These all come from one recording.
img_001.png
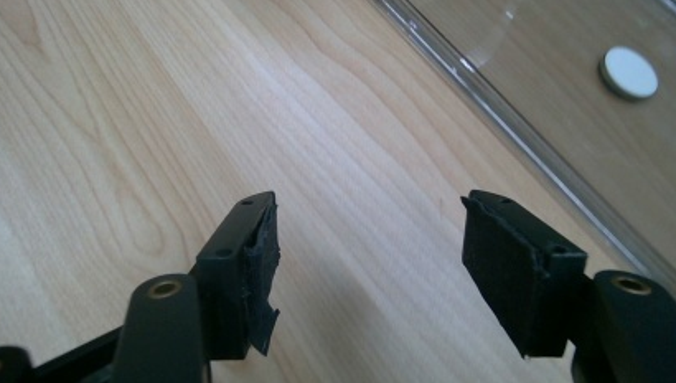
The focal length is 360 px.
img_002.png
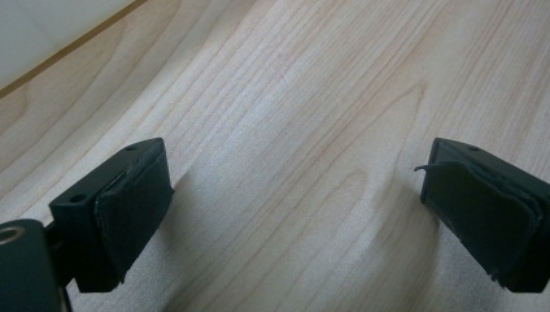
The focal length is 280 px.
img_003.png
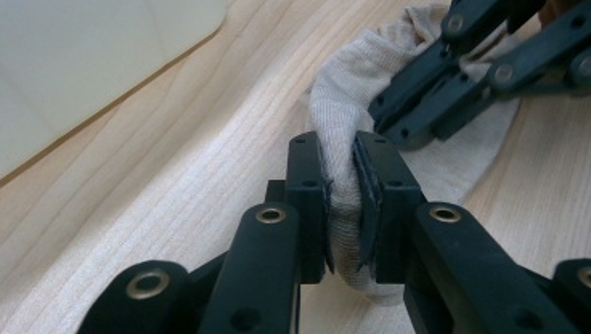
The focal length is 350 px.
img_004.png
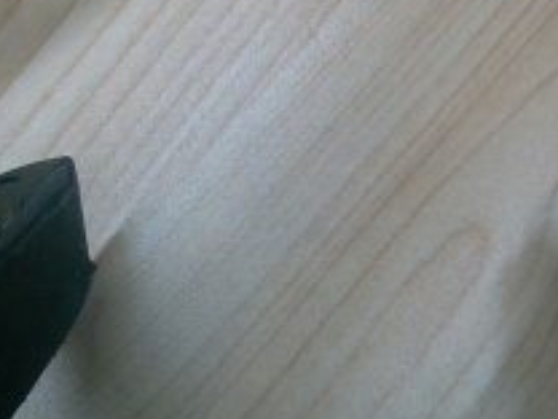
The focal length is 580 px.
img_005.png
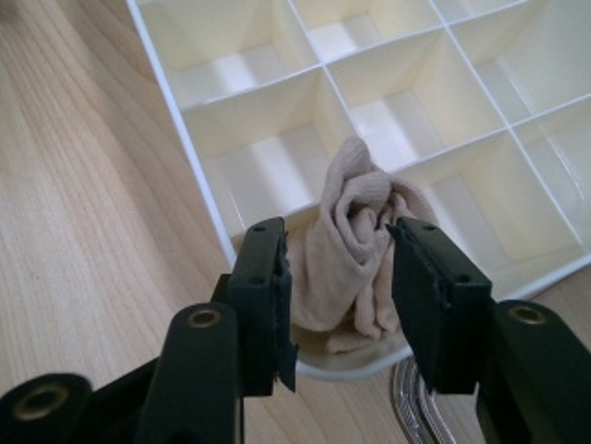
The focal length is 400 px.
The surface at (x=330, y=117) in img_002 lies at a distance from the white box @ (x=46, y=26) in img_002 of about twelve centimetres.
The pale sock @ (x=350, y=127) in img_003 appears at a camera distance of eleven centimetres.
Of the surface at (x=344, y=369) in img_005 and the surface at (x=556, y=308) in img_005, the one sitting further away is the surface at (x=556, y=308) in img_005.
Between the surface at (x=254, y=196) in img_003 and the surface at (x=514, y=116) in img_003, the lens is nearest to the surface at (x=254, y=196) in img_003.
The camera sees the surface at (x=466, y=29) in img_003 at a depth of eleven centimetres.
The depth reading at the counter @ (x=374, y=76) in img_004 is eleven centimetres.
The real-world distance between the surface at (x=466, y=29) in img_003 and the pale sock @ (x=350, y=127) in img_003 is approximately five centimetres.
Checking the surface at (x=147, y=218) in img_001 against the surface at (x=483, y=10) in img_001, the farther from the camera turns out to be the surface at (x=483, y=10) in img_001.
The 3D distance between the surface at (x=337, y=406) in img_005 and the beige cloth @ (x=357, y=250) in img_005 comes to nine centimetres.
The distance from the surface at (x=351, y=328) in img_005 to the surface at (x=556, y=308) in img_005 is twelve centimetres.
